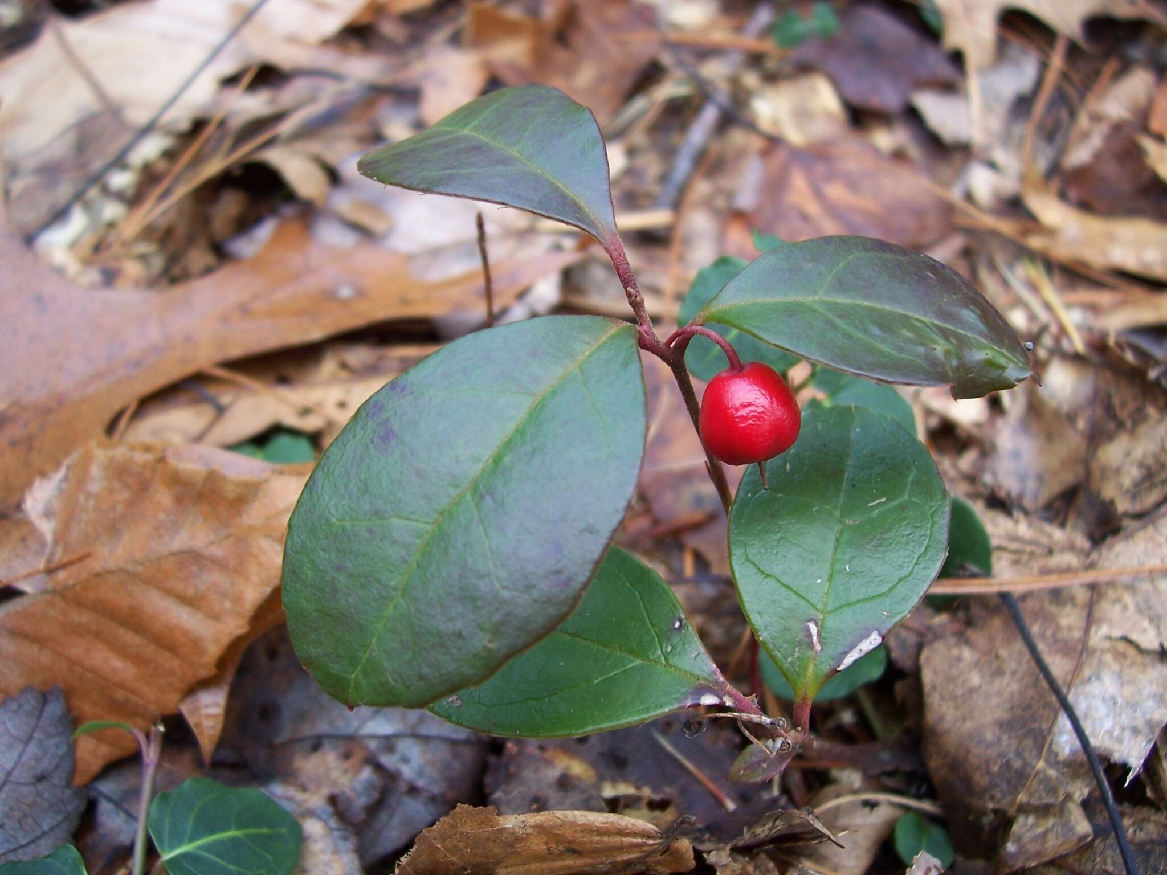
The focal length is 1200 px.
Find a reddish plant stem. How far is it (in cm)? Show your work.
Position in the image: (665, 356)
Edge pixels: (609, 237), (728, 512)
Size in the image = sqrt((728 - 609)**2 + (512 - 237)**2) = 300 px
True size ~ 2.7 cm
Depth = focal length * true size / size in the image = 1200 * 2.7 / 300 = 10.8 cm
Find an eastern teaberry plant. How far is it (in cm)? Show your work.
Position in the image: (558, 470)
Edge pixels: (284, 598), (1007, 324)
Size in the image = sqrt((1007 - 284)**2 + (598 - 324)**2) = 773 px
True size ~ 6.6 cm
Depth = focal length * true size / size in the image = 1200 * 6.6 / 773 = 10.2 cm
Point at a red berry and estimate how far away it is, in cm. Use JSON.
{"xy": [748, 416], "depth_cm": 10.1}
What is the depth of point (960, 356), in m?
0.10
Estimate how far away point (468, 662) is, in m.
0.09
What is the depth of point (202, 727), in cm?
13.7
